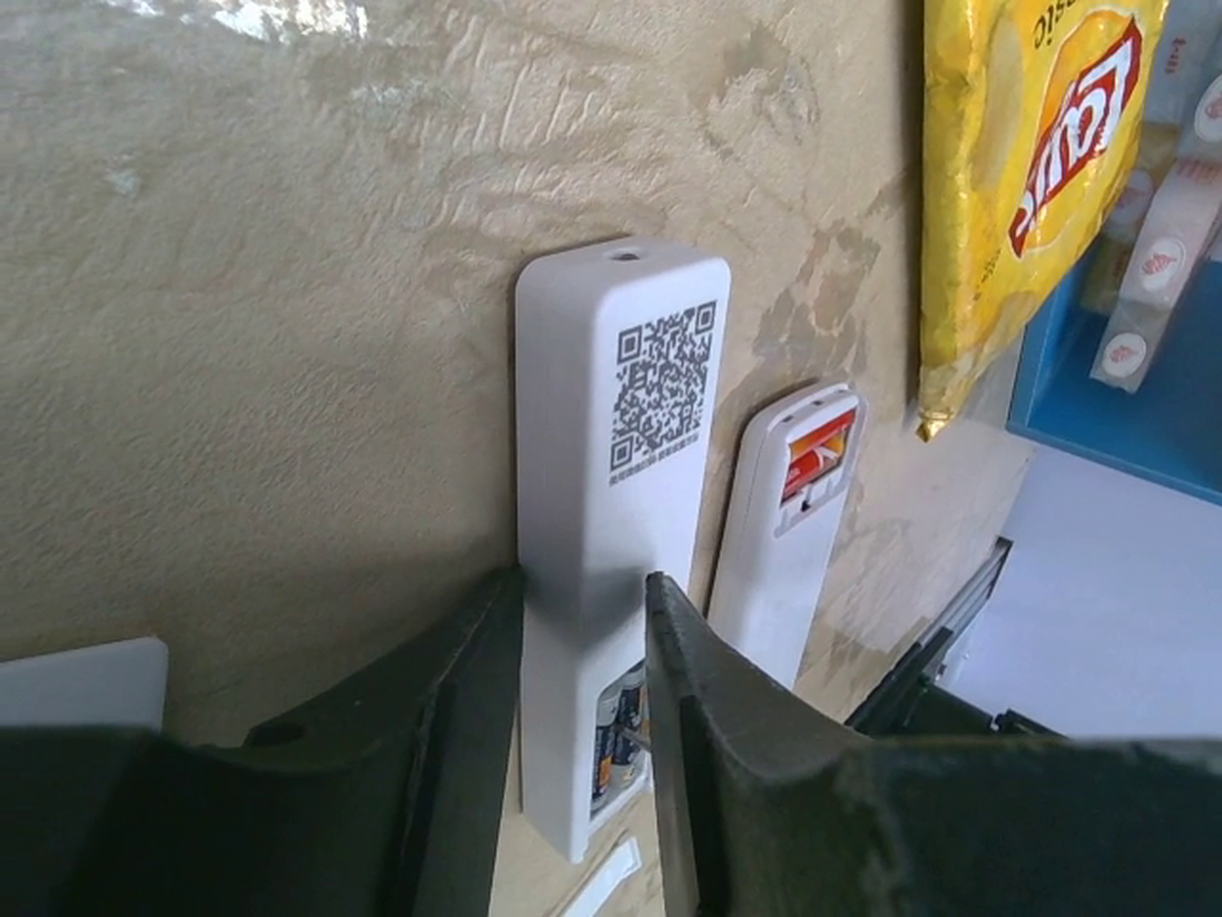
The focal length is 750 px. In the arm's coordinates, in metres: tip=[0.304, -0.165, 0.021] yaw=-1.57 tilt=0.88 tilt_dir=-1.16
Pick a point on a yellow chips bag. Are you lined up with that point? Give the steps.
Yellow chips bag: pixel (1037, 85)
Going straight down, the gripper lands at: (582, 587)
Offset right in the picture ≈ 0.206 m
Offset up in the picture ≈ 0.084 m
Picture right, in the arm's axes = (cos(yaw), sin(yaw)) = (cos(-1.57), sin(-1.57)) = (0.001, -1.000)
Picture up, in the arm's axes = (-sin(yaw), cos(yaw)) = (1.000, 0.001)
Move = offset right × picture right + offset up × picture up = 0.206 × (0.001, -1.000) + 0.084 × (1.000, 0.001) = (0.084, -0.206) m
New position = tip + move = (0.304, -0.165) + (0.084, -0.206) = (0.388, -0.371) m
Distance to move = √(0.084² + (-0.206)²) = 0.222 m
Lined up (within 0.02 m)? 0.222 ≥ 0.02, so no
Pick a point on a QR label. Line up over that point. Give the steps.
QR label: pixel (663, 354)
Going straight down, the gripper lands at: (582, 587)
Offset right in the picture ≈ 0.011 m
Offset up in the picture ≈ 0.049 m
Picture right, in the arm's axes = (cos(yaw), sin(yaw)) = (cos(-1.57), sin(-1.57)) = (0.001, -1.000)
Picture up, in the arm's axes = (-sin(yaw), cos(yaw)) = (1.000, 0.001)
Move = offset right × picture right + offset up × picture up = 0.011 × (0.001, -1.000) + 0.049 × (1.000, 0.001) = (0.049, -0.011) m
New position = tip + move = (0.304, -0.165) + (0.049, -0.011) = (0.353, -0.176) m
Distance to move = √(0.049² + (-0.011)²) = 0.050 m
Lined up before moving (within 0.02 m)? 0.050 ≥ 0.02, so no
